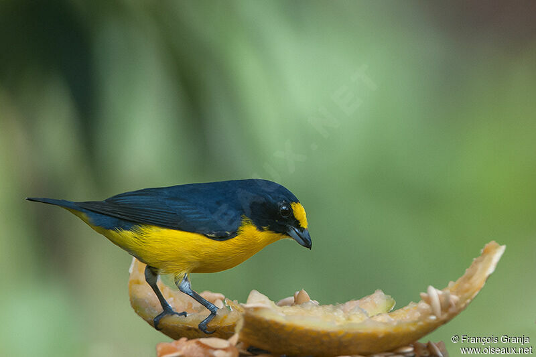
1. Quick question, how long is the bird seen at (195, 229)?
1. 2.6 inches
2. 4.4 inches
2
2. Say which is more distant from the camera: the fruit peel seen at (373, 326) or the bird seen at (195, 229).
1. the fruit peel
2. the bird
2
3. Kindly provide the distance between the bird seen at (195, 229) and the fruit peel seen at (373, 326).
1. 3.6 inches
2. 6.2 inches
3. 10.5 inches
1
